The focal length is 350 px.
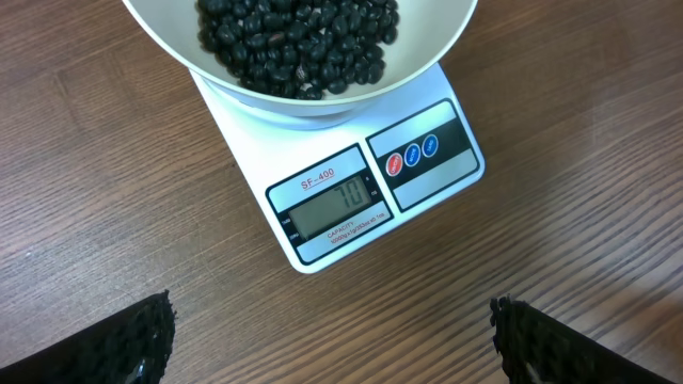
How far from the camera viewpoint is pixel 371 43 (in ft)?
0.68

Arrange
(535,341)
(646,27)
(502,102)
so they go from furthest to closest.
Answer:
(646,27) > (502,102) > (535,341)

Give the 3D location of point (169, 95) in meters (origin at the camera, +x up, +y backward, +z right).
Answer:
(0.066, -0.232, -0.117)

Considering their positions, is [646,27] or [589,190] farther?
[646,27]

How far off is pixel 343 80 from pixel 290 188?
0.07 meters

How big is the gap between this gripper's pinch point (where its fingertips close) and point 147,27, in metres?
0.13

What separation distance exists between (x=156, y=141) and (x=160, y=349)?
0.18 metres

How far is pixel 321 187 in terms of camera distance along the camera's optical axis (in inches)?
8.71

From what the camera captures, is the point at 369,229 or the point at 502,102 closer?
the point at 369,229

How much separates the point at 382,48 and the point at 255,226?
14.1 cm

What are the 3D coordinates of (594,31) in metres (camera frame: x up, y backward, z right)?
(0.136, -0.289, 0.213)

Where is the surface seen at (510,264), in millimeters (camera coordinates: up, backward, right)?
(-54, -260, 127)

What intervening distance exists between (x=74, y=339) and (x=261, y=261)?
16.8 cm

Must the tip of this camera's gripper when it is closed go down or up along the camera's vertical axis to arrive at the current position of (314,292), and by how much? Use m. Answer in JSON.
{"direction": "down", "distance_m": 0.035}

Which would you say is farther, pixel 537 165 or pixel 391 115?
pixel 537 165

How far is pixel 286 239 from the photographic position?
0.715ft

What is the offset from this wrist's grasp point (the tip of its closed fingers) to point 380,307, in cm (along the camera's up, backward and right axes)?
(-4.7, -14.7, 2.8)

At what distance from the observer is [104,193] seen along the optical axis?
22.1 cm

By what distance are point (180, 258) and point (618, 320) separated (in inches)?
13.00

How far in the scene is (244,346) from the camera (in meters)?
0.23

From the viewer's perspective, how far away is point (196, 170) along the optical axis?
0.23 meters

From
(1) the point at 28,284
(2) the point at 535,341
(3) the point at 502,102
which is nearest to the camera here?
(2) the point at 535,341

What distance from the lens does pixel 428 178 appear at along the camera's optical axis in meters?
0.24

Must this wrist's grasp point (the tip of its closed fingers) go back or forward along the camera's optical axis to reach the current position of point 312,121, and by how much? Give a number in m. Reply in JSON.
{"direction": "forward", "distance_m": 0.113}

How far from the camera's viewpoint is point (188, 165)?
0.23 m

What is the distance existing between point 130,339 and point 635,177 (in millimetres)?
358

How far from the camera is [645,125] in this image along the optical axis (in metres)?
0.29
